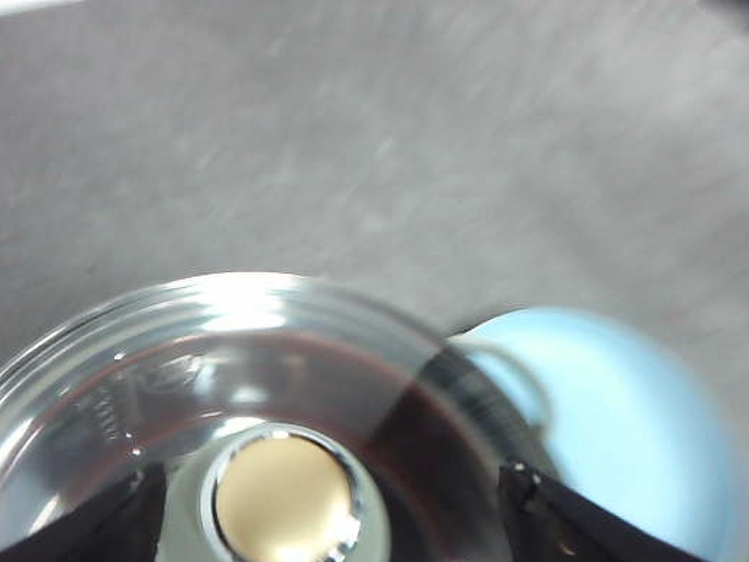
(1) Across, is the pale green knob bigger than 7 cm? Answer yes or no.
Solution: No
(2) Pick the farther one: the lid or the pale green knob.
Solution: The lid
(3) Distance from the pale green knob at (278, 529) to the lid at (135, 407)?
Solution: Approx. 11.3 cm
